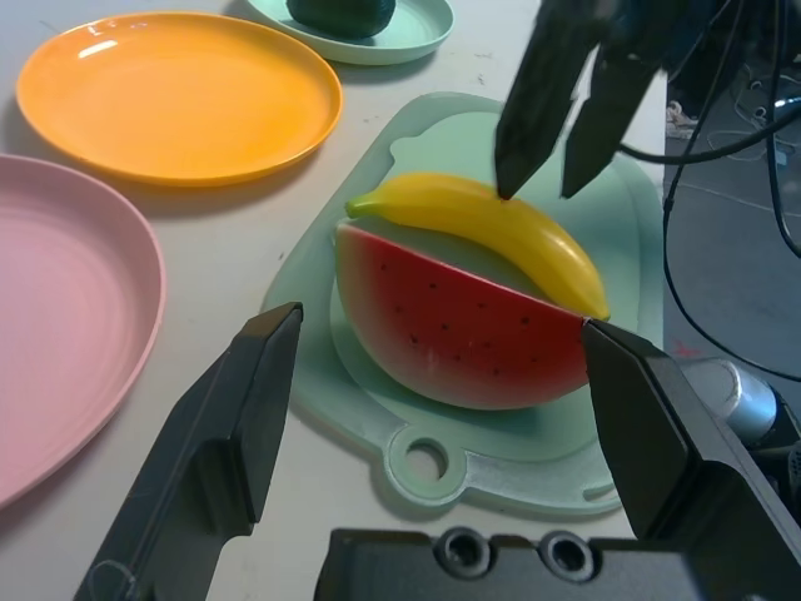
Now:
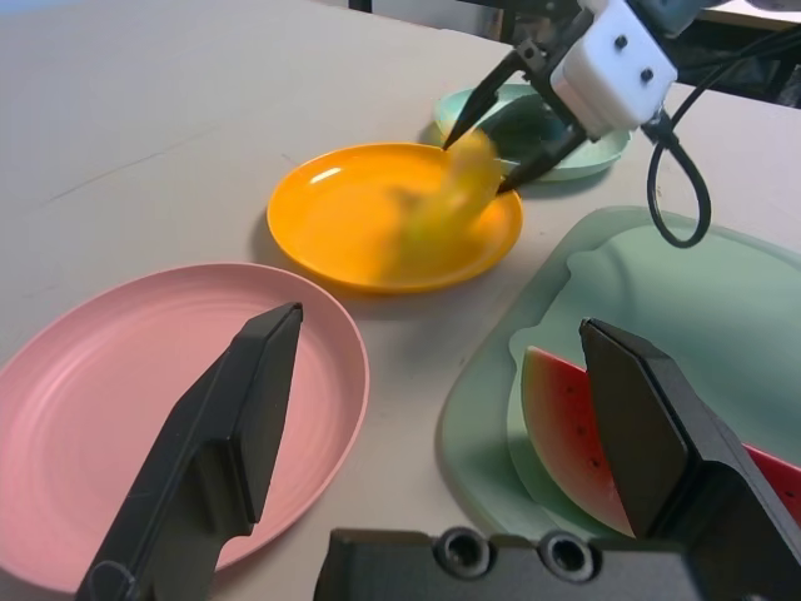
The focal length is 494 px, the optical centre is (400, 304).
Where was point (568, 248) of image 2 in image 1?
[392, 134]
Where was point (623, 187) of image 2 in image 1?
[448, 73]
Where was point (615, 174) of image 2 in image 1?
[439, 59]
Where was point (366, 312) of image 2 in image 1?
[165, 210]
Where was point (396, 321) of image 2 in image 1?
[202, 217]
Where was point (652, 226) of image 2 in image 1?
[476, 111]
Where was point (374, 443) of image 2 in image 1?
[182, 352]
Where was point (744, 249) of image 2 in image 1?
hidden
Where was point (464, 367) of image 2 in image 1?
[284, 261]
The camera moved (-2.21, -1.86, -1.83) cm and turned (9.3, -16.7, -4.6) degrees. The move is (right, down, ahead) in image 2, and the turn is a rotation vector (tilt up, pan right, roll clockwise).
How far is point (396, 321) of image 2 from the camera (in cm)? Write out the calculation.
In image 1: (202, 217)
Lens distortion: small
Without the rotation = (202, 217) rotated by (-9.3, 16.7, 4.6) degrees = (361, 293)
Shift in x = 361 - 396 = -35 px
Pixels from centre = 361 - 400 = -39 px
Depth = (focal length × move right - pixels from centre × move ahead) / shift = (494 × (-2.21) - (-39) × (-1.83)) / (-35) = (-1091.74 - 71.37) / (-35) = -1163.11 / (-35) = 33.2 cm
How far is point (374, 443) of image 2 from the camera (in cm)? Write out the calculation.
In image 1: (182, 352)
Lens distortion: small
Without the rotation = (182, 352) rotated by (-9.3, 16.7, 4.6) degrees = (329, 417)
Shift in x = 329 - 374 = -45 px
Pixels from centre = 329 - 400 = -71 px
Depth = (focal length × move right - pixels from centre × move ahead) / shift = (494 × (-2.21) - (-71) × (-1.83)) / (-45) = (-1091.74 - 129.93) / (-45) = -1221.67 / (-45) = 27.1 cm
